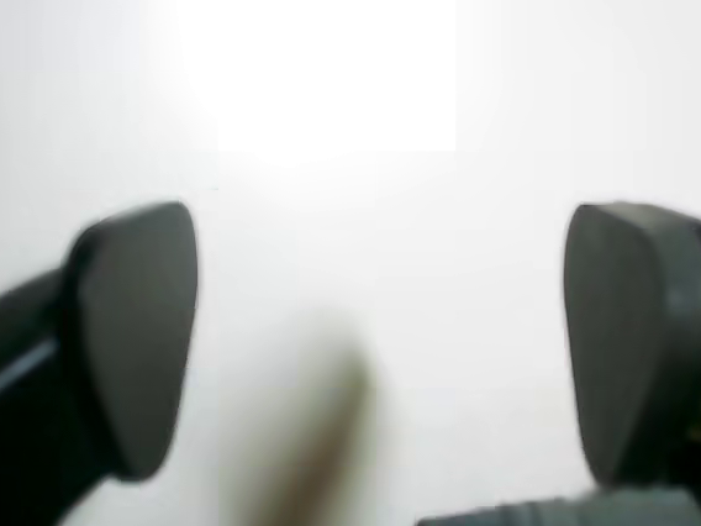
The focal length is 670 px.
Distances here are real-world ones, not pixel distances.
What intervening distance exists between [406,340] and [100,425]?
0.091 m

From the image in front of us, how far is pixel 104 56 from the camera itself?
0.136m

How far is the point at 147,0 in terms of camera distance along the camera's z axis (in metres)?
0.139

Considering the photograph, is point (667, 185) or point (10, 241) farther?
point (667, 185)

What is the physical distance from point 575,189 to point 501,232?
0.028 meters

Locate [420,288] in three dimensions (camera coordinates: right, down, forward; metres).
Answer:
(0.017, 0.006, 0.164)

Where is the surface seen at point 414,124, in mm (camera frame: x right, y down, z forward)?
(16, -33, 163)

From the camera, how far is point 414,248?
16.3cm

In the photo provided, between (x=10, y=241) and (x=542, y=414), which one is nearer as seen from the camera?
(x=10, y=241)

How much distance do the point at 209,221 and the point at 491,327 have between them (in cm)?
7.7

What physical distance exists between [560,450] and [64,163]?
0.142 metres

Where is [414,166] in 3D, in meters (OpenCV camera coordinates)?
(0.016, -0.023, 0.163)

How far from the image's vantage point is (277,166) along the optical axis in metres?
0.150

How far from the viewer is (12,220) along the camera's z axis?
12.9 centimetres

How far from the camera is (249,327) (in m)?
0.147

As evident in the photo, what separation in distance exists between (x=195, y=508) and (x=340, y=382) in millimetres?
41

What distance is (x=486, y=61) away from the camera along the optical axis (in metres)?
0.171

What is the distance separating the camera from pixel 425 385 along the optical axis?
164 mm

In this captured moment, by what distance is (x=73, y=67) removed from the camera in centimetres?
13.4

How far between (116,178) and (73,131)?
12 millimetres
